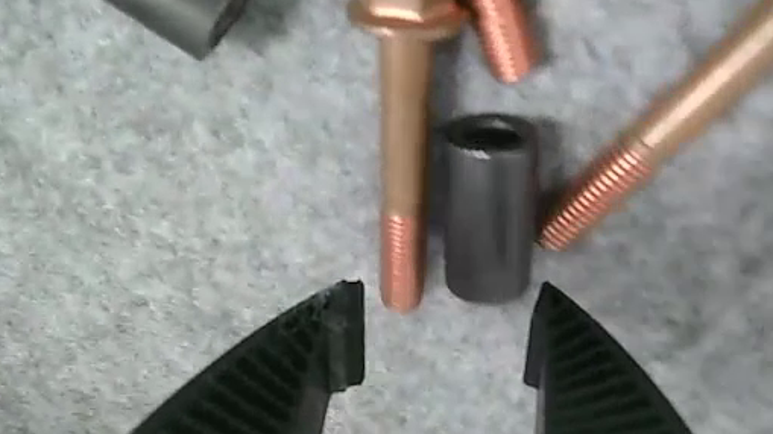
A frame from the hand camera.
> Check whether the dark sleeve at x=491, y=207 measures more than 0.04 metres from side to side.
no
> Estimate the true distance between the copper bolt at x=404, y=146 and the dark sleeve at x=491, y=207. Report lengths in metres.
0.020 metres
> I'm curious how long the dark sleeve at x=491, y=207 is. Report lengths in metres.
0.039 metres
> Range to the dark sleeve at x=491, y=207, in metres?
0.127 metres
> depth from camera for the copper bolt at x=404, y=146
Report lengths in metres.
0.127 metres
